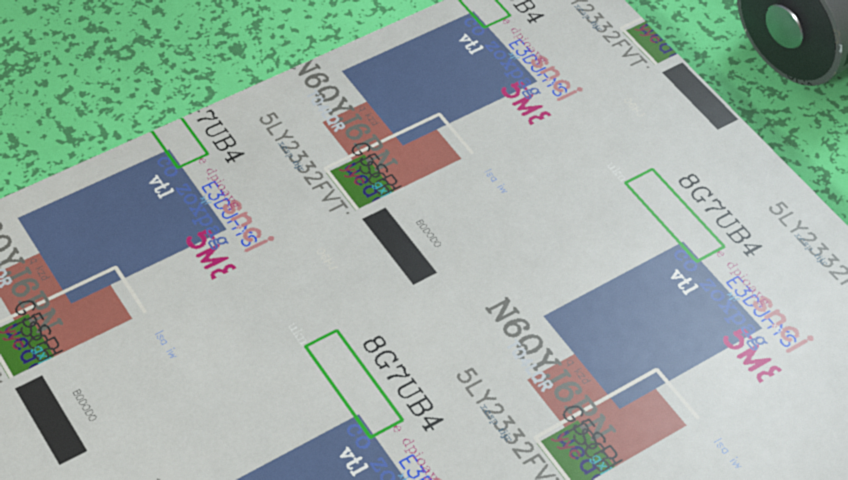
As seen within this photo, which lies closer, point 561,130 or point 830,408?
point 830,408

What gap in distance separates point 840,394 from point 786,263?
0.034 meters

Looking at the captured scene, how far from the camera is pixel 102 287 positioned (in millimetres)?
366

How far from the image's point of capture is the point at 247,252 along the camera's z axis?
1.220 ft

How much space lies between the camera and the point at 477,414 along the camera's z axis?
34.8cm

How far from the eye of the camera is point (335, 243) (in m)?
0.374

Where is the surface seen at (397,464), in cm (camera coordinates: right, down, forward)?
(-0.5, 4.4, 34.1)

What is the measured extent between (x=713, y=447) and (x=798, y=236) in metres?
0.058

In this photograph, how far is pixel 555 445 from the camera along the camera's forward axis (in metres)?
0.344

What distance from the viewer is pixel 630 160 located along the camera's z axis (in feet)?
1.276

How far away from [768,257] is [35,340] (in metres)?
0.156

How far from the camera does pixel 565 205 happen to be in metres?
0.381

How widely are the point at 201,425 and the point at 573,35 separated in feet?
0.444

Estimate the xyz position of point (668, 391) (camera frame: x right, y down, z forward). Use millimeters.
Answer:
(50, 31, 352)

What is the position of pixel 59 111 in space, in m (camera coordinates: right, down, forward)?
(-0.087, -0.031, 0.411)

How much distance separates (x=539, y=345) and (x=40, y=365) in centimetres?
10.3

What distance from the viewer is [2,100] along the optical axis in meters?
0.413

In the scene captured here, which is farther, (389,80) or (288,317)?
(389,80)

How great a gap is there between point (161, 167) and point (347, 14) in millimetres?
73

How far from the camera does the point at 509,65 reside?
1.332 ft
